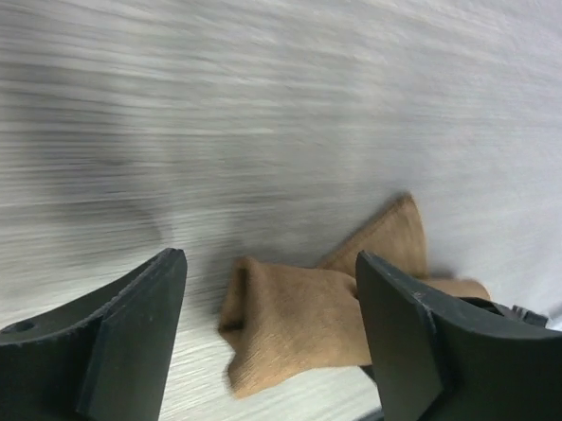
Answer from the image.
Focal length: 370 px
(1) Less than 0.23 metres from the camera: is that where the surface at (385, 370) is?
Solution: Yes.
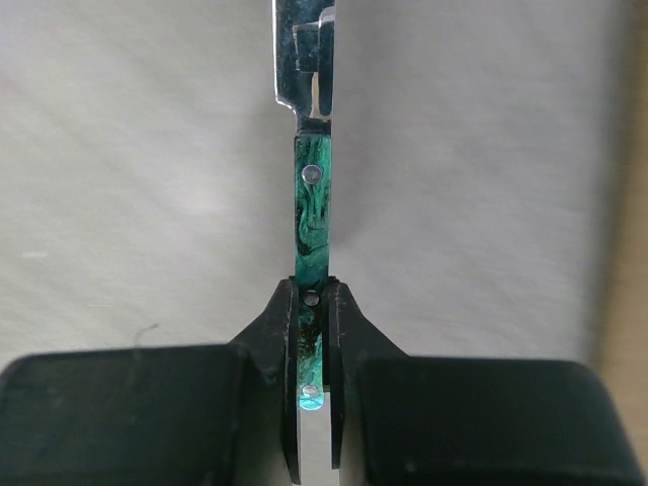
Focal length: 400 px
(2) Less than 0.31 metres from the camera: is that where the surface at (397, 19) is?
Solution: Yes.
